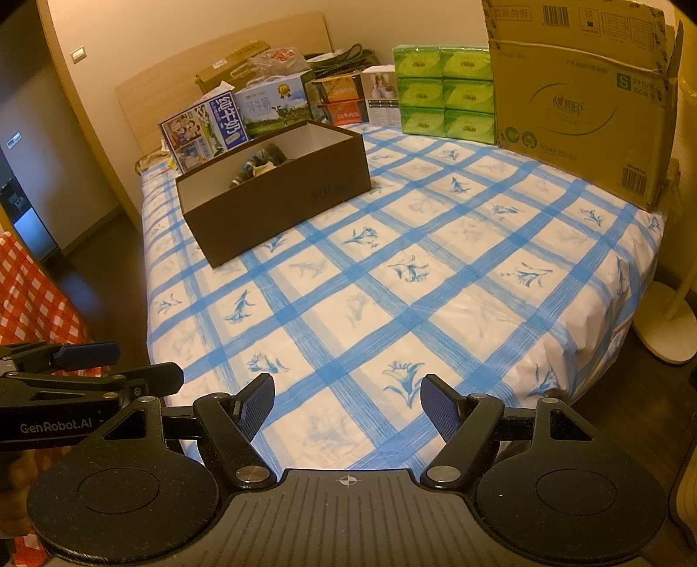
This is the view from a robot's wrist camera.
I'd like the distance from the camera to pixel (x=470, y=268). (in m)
0.417 meters

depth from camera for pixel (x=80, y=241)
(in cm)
232.5 centimeters

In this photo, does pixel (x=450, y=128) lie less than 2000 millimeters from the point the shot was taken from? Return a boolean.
True

